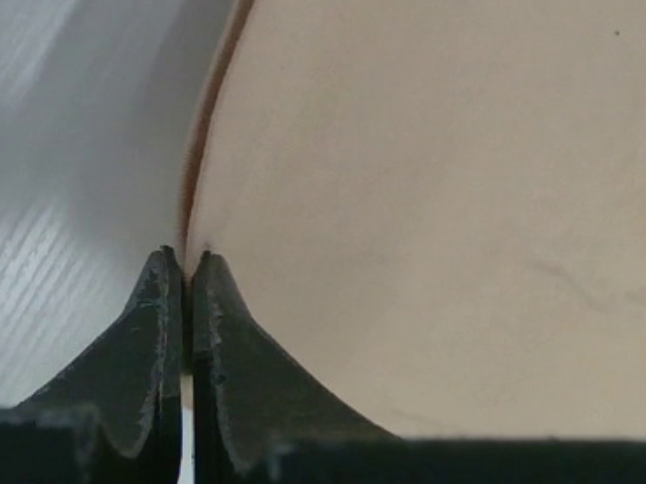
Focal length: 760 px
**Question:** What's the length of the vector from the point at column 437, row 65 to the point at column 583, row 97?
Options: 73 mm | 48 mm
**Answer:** 48 mm

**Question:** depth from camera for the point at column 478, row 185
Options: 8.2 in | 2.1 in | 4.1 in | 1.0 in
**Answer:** 8.2 in

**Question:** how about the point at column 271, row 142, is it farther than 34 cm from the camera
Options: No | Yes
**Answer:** No

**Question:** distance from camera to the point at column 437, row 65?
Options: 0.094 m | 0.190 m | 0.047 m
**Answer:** 0.190 m

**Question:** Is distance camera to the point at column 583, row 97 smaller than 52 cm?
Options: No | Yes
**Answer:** Yes

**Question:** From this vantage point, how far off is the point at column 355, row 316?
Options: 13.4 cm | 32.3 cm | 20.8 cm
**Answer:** 20.8 cm

